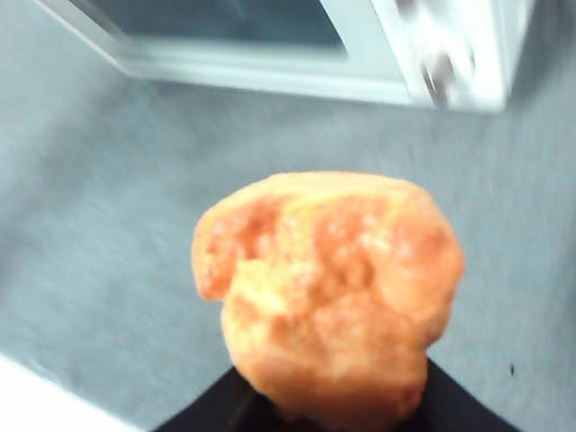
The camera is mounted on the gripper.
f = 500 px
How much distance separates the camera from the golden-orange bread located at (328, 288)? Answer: Its depth is about 7.9 cm.
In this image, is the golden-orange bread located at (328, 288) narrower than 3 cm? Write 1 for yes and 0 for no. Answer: 0
